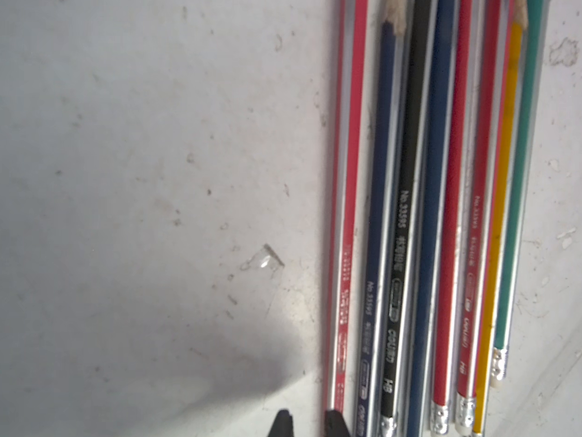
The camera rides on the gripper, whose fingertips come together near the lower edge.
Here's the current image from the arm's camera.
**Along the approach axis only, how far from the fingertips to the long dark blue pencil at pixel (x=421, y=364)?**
0.028 m

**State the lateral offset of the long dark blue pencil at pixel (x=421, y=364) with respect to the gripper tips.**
0.042 m to the right

